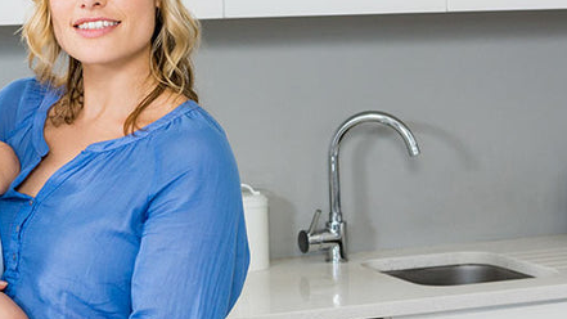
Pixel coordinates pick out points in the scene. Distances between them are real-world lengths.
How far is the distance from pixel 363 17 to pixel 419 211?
514mm

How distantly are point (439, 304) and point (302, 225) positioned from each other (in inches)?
24.7

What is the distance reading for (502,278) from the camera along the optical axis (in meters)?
3.30

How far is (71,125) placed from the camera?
188 centimetres

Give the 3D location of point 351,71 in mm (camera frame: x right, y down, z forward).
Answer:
(168, -216, 3348)

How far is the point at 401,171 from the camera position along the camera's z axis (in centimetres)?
341

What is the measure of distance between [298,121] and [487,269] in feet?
1.95

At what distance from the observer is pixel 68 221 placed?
1751 mm

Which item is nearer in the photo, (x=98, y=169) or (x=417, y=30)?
(x=98, y=169)

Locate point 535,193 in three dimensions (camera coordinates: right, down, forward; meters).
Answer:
(0.67, 0.09, 3.56)

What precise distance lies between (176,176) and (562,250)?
1.85 meters

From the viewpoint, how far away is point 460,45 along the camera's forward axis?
136 inches

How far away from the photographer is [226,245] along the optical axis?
5.58 feet

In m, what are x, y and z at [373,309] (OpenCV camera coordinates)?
(0.18, 0.31, 2.74)

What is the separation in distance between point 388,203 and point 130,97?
1.66 meters

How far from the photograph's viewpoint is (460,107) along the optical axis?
11.4 feet

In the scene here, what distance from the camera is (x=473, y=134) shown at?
3481mm

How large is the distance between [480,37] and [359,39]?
1.11 feet

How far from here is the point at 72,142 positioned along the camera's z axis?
1852 millimetres

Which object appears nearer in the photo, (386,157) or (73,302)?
(73,302)

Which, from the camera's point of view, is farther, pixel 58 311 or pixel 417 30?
pixel 417 30
